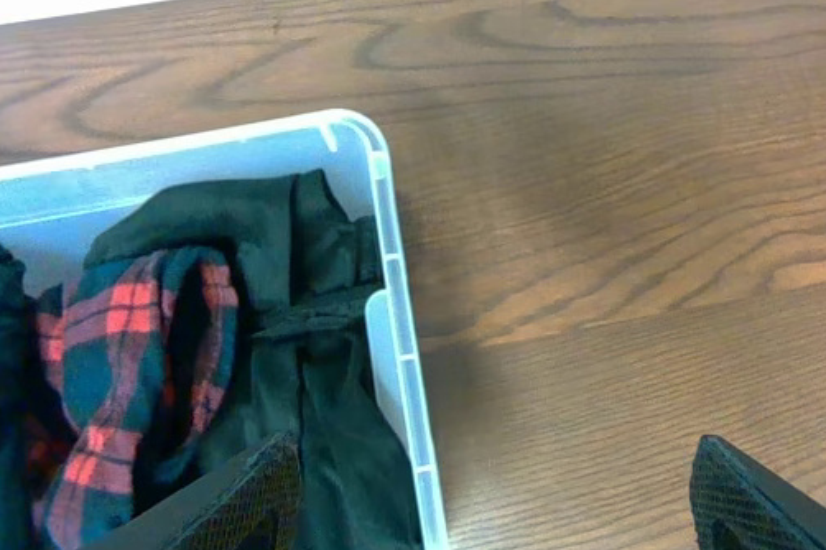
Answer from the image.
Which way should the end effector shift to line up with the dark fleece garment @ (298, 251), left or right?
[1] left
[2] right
1
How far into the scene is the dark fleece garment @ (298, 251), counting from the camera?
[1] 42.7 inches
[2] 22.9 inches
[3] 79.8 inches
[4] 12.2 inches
4
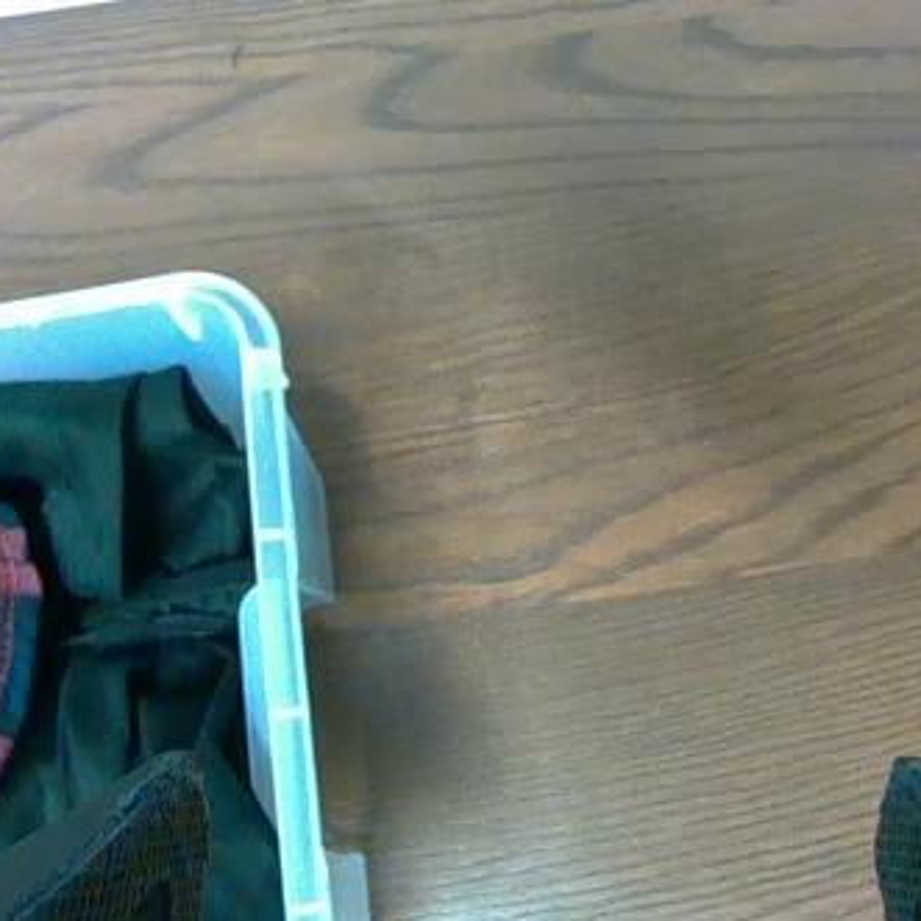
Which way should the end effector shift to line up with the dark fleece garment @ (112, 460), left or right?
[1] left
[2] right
1
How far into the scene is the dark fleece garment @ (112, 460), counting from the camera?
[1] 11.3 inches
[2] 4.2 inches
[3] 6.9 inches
1
